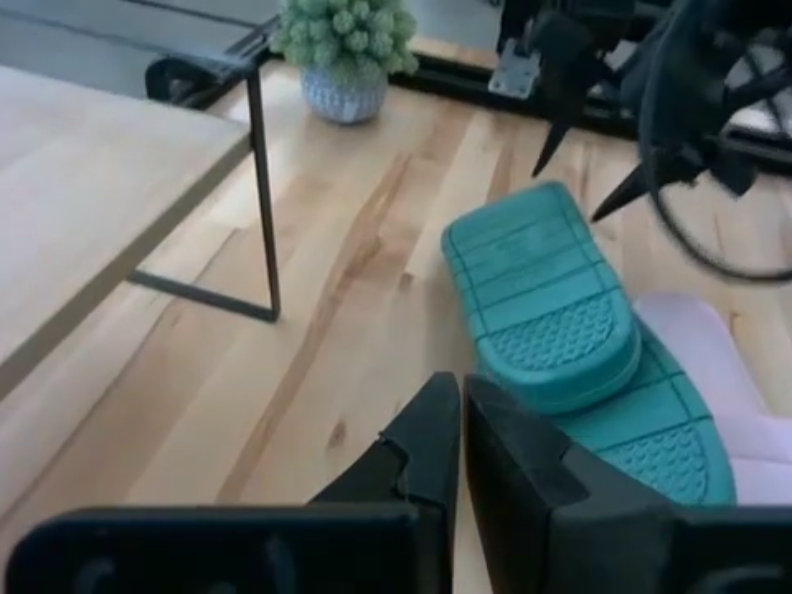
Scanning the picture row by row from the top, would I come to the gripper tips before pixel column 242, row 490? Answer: Yes
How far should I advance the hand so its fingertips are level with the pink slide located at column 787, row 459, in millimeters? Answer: 144 mm
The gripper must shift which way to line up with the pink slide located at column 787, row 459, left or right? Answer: Right
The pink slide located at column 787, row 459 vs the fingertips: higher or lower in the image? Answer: Lower
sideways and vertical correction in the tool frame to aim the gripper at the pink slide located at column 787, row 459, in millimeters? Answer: 192 mm right and 122 mm down
